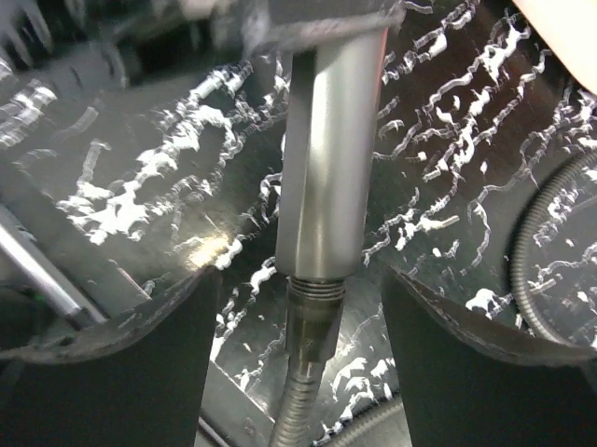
The estimated depth of the point at (328, 227) from the camera is 119 mm.
From the camera's viewpoint, the closer of the point at (114, 224) and the point at (142, 382) is the point at (142, 382).
The point at (328, 66) sits 108 mm from the camera.
Comparing the point at (188, 414) and the point at (479, 272), the smaller distance from the camera belongs to the point at (188, 414).
From the viewpoint of this photo, the point at (268, 391) is 290 mm away.
